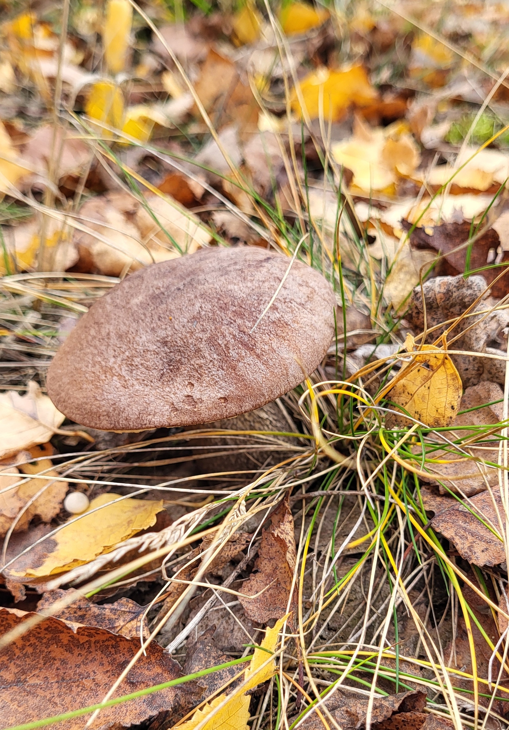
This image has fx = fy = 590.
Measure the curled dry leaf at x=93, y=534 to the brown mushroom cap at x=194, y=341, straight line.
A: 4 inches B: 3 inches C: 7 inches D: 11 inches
B
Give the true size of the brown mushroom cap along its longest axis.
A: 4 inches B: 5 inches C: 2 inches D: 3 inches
A
